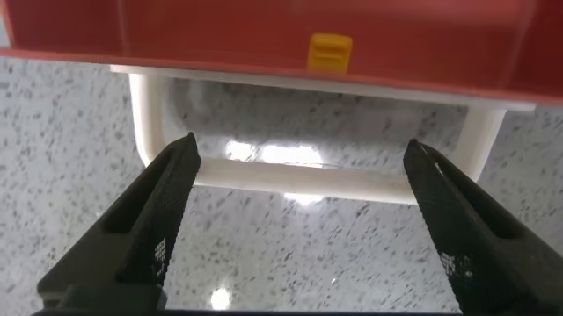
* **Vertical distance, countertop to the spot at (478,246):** 0.091m
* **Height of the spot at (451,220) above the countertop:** 0.077m
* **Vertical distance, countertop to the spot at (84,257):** 0.100m
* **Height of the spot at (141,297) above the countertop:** 0.110m
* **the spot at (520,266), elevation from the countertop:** 0.101m
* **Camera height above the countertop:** 0.155m
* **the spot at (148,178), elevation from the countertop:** 0.070m
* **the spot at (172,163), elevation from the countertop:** 0.061m
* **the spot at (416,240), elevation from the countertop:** 0.000m
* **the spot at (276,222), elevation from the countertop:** 0.000m
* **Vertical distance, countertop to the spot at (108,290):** 0.109m
